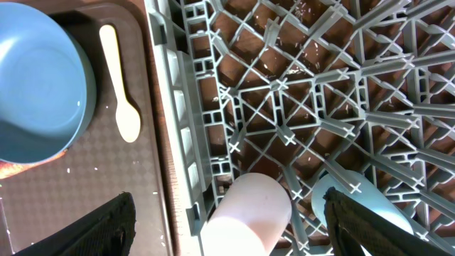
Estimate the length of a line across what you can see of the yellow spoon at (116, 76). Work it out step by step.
Real span ≈ 16.2 cm
Opposite edges: (104, 25), (133, 141)
Span in the image = sqrt((133 - 104)^2 + (141 - 25)^2) = 120 px
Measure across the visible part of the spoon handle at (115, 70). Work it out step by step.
Real span ≈ 10.3 cm
Opposite edges: (106, 25), (122, 101)
Span in the image = sqrt((122 - 106)^2 + (101 - 25)^2) = 78 px
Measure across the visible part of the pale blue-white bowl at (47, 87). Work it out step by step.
Real span ≈ 18.1 cm
Opposite edges: (47, 16), (47, 158)
Span in the image = 158 - 16 = 142 px
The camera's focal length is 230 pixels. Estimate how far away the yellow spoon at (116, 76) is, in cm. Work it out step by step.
Distance = focal length * real span / span in the image = 230 * 16.2 / 120 = 31.1 cm
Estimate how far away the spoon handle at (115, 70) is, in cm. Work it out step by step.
Distance = focal length * real span / span in the image = 230 * 10.3 / 78 = 30.4 cm
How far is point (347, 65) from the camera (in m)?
0.270
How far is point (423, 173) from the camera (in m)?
0.272
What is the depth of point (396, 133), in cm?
26.5
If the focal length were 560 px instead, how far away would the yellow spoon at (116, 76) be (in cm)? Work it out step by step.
Distance = focal length * real span / span in the image = 560 * 16.2 / 120 = 75.6 cm
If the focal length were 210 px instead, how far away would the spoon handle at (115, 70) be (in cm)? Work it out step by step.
Distance = focal length * real span / span in the image = 210 * 10.3 / 78 = 27.7 cm
